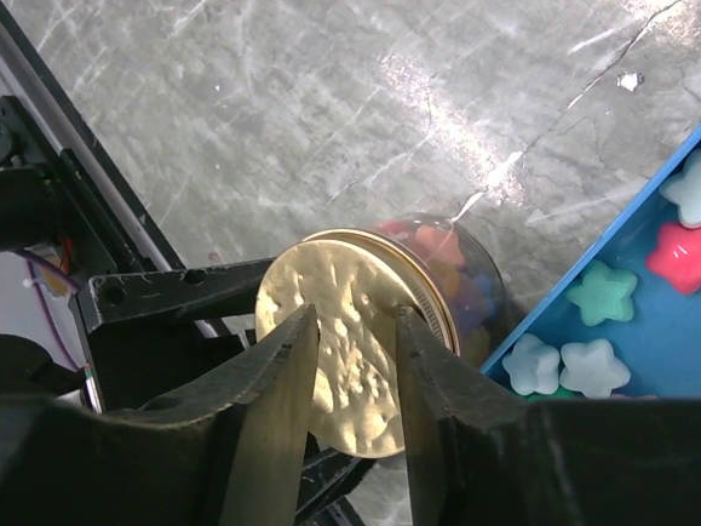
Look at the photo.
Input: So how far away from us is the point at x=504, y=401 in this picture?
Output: 8cm.
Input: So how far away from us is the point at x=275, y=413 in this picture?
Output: 10cm.
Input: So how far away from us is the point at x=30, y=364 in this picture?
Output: 25cm.
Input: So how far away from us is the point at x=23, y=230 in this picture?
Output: 37cm.
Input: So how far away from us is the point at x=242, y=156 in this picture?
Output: 27cm.
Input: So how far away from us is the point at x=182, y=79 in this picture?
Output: 29cm.
